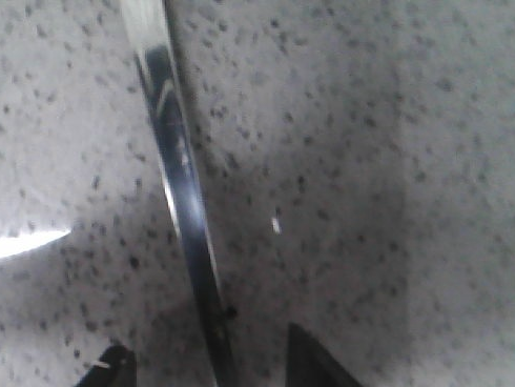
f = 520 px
| left or right the spoon at pixel (x=146, y=23) | left |
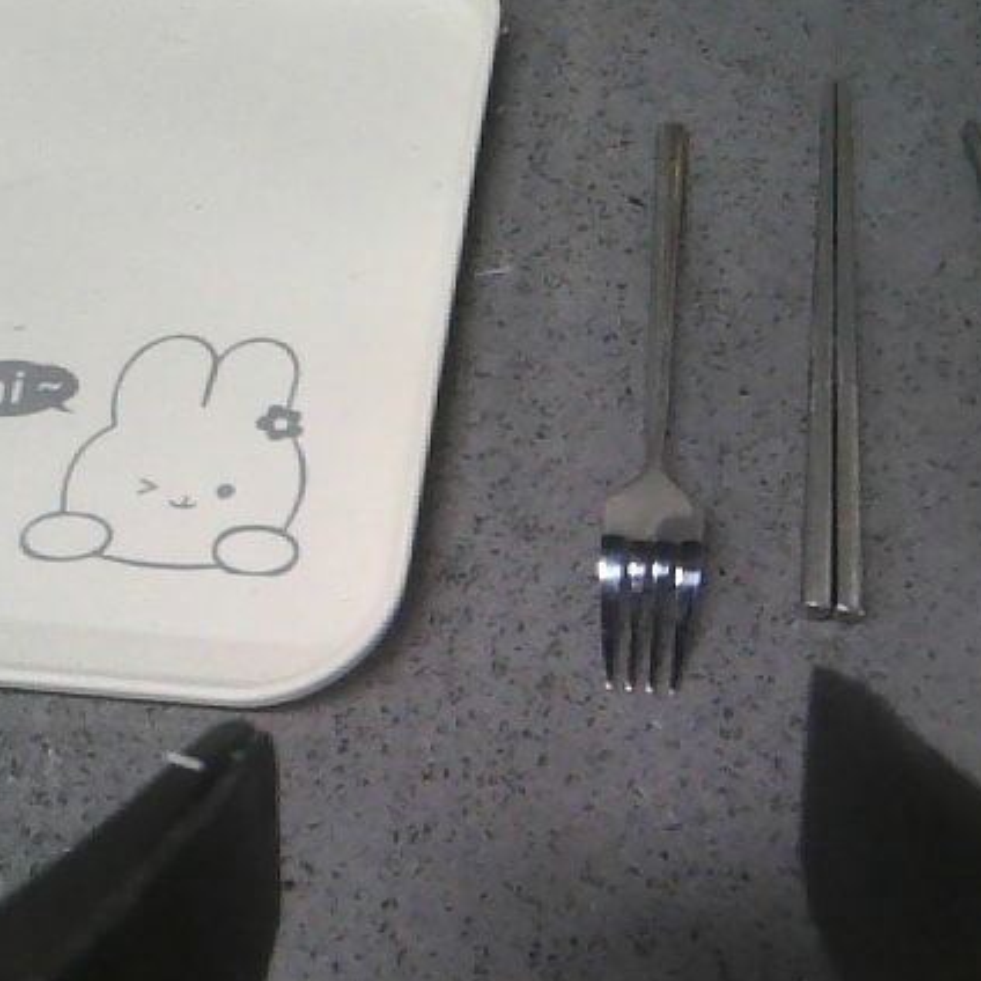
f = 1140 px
| left or right the fork at pixel (x=653, y=521) | right |
